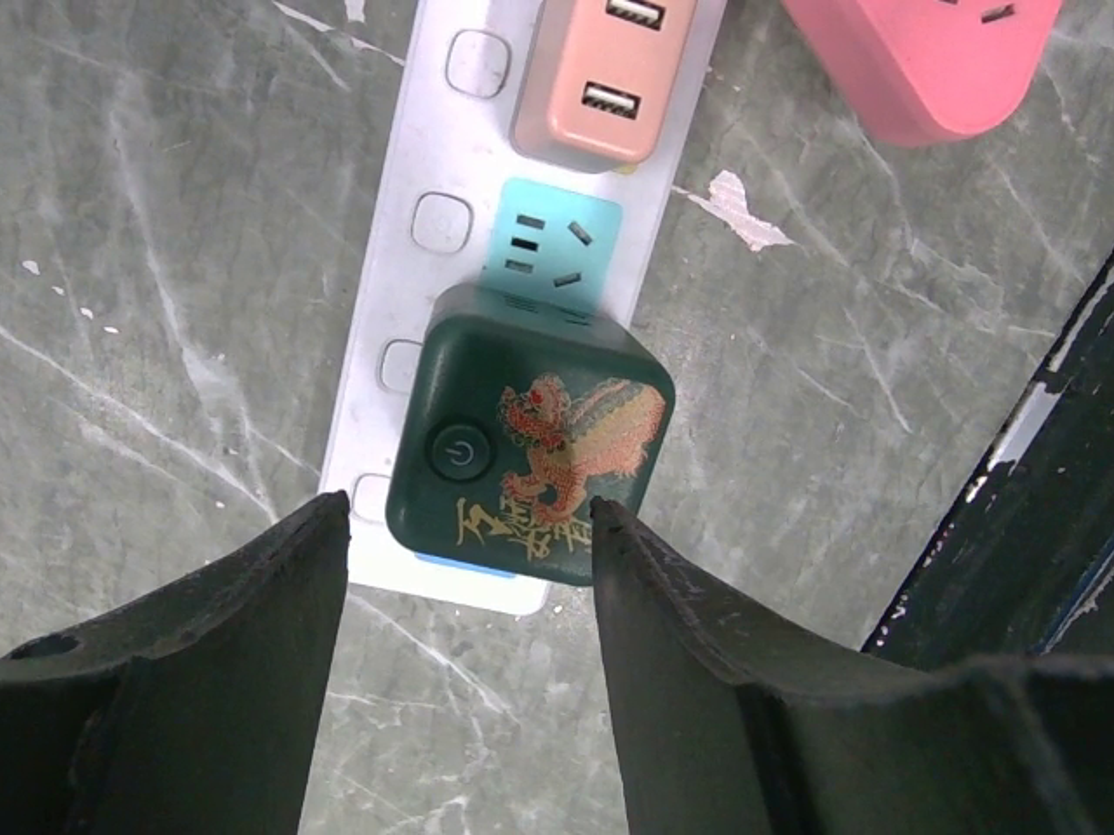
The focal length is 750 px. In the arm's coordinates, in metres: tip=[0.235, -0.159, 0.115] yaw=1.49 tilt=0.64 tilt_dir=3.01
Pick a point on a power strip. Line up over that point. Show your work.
Power strip: at (509, 221)
Spot straight below the gripper: (469, 482)
Gap right in the image: about 0.012 m
Gap up in the image: about 0.056 m
Image right, in the arm's axes = (cos(yaw), sin(yaw)) = (cos(1.49), sin(1.49)) = (0.081, 0.997)
Image up, in the arm's axes = (-sin(yaw), cos(yaw)) = (-0.997, 0.081)
Move = gap right * image right + gap up * image up = 0.012 * (0.081, 0.997) + 0.056 * (-0.997, 0.081) = (-0.055, 0.017) m
Goal = tip + move = (0.235, -0.159) + (-0.055, 0.017) = (0.180, -0.142) m
Length of the move = sqrt((-0.055)^2 + 0.017^2) = 0.058 m
Lined up before the move (within 0.02 m)? 0.058 >= 0.02, so no
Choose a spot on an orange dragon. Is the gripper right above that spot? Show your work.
Orange dragon: at (585, 435)
Spot straight below the gripper: (469, 482)
Gap right in the image: about 0.026 m
Gap up in the image: about 0.010 m
Image right, in the arm's axes = (cos(yaw), sin(yaw)) = (cos(1.49), sin(1.49)) = (0.081, 0.997)
Image up, in the arm's axes = (-sin(yaw), cos(yaw)) = (-0.997, 0.081)
Move = gap right * image right + gap up * image up = 0.026 * (0.081, 0.997) + 0.010 * (-0.997, 0.081) = (-0.008, 0.027) m
Goal = tip + move = (0.235, -0.159) + (-0.008, 0.027) = (0.227, -0.132) m
Length of the move = sqrt((-0.008)^2 + 0.027^2) = 0.028 m
Lined up (within 0.02 m)? 0.028 >= 0.02, so no
